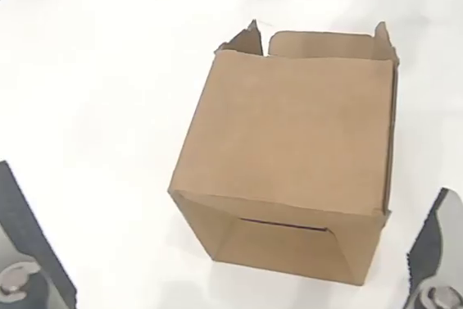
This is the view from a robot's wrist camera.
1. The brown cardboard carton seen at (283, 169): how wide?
84 mm
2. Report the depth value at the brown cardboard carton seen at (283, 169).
155 mm
